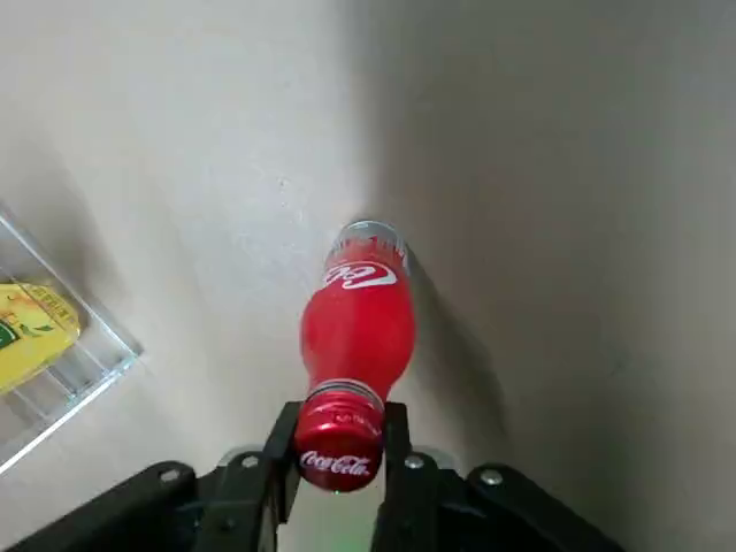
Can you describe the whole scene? A black gripper at the bottom of the view is at the cap of a red Coca-Cola bottle. The surface behind it is plain and pale, with soft shadows to the right. At the left edge, part of a clear container is visible with a yellow packet in it.
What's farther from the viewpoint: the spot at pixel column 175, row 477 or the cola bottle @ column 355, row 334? The cola bottle @ column 355, row 334
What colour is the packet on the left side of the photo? The packet is mostly yellow.
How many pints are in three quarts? Six pints.
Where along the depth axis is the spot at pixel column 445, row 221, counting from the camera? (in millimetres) 289 mm
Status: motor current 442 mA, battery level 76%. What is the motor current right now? The motor current is 442 mA.
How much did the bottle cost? The photo can't tell me that.
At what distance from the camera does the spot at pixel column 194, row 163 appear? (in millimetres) 287 mm
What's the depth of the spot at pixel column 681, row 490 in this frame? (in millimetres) 355 mm
